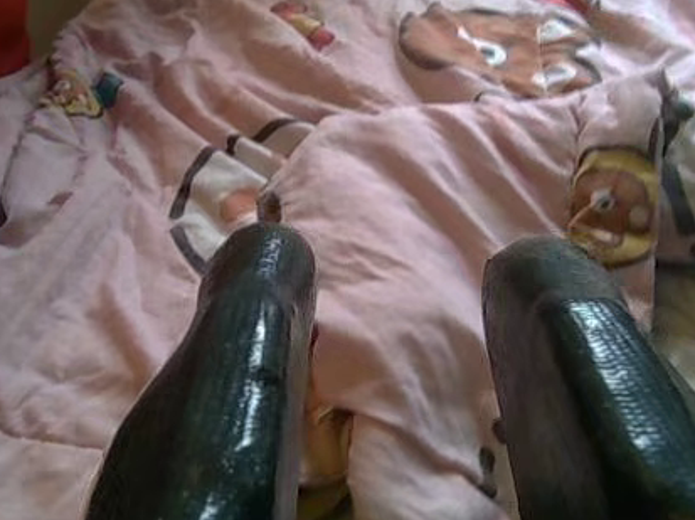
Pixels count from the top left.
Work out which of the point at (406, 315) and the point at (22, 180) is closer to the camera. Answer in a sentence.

The point at (406, 315) is nearer.

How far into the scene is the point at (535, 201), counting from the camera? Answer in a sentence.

The camera is 36.7 cm from the point at (535, 201).

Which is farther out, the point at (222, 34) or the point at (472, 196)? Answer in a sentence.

The farther one is the point at (222, 34).

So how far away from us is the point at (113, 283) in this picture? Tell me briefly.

40.7 cm.

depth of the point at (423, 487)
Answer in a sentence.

Its depth is about 25.4 cm.

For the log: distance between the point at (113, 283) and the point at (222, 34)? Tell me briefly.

Looks like 36.2 cm.

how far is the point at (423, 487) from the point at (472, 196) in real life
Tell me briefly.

16.5 cm

